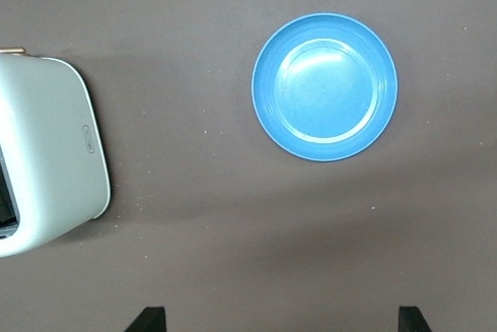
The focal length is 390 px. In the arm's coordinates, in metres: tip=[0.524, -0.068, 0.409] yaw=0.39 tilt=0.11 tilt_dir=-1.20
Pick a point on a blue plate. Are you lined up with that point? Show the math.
Blue plate: at (324, 82)
Going straight down, the gripper lands at: (301, 152)
Gap right in the picture ≈ 0.033 m
Gap up in the picture ≈ 0.097 m
Picture right, in the arm's axes = (cos(yaw), sin(yaw)) = (cos(0.39), sin(0.39)) = (0.925, 0.380)
Picture up, in the arm's axes = (-sin(yaw), cos(yaw)) = (-0.380, 0.925)
Move = gap right · picture right + gap up · picture up = 0.033 · (0.925, 0.380) + 0.097 · (-0.380, 0.925) = (-0.006, 0.102) m
Goal = tip + move = (0.524, -0.068) + (-0.006, 0.102) = (0.518, 0.034) m
Length of the move = √((-0.006)² + 0.102²) = 0.102 m
Lined up (within 0.02 m)? 0.102 ≥ 0.02, so no
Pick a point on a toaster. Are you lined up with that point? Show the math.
Toaster: at (45, 177)
Going straight down, the gripper lands at: (301, 152)
Gap right in the picture ≈ -0.282 m
Gap up in the picture ≈ 0.000 m
Picture right, in the arm's axes = (cos(yaw), sin(yaw)) = (cos(0.39), sin(0.39)) = (0.925, 0.380)
Picture up, in the arm's axes = (-sin(yaw), cos(yaw)) = (-0.380, 0.925)
Move = gap right · picture right + gap up · picture up = -0.282 · (0.925, 0.380) + 0.000 · (-0.380, 0.925) = (-0.261, -0.107) m
Goal = tip + move = (0.524, -0.068) + (-0.261, -0.107) = (0.263, -0.175) m
Length of the move = √((-0.261)² + (-0.107)²) = 0.282 m
Lined up (within 0.02 m)? 0.282 ≥ 0.02, so no
